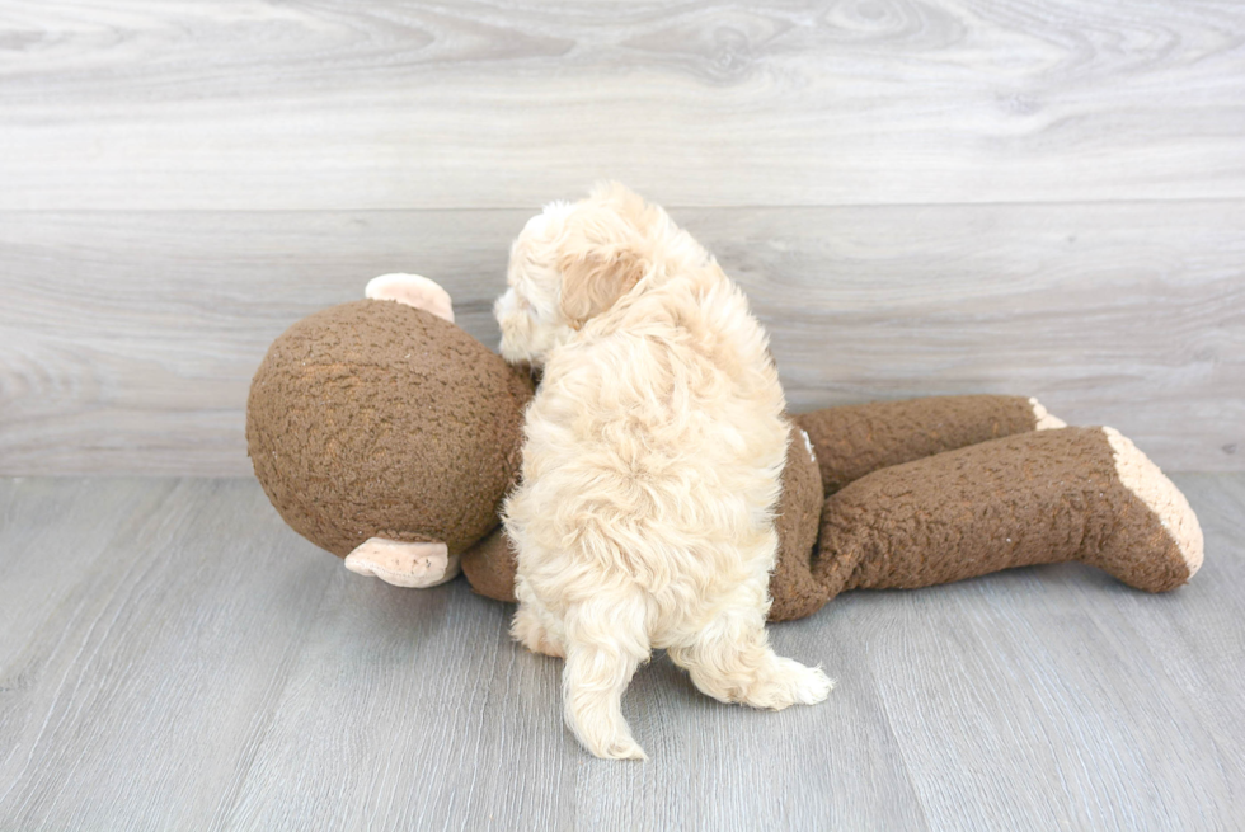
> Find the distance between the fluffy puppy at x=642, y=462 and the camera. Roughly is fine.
55 centimetres
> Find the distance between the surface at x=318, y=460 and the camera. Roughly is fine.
59 centimetres
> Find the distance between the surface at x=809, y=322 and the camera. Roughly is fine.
76 centimetres
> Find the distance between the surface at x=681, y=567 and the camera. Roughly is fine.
55 centimetres
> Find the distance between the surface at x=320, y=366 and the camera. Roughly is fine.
59 centimetres
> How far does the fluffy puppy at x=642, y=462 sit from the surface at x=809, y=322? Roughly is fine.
26 centimetres
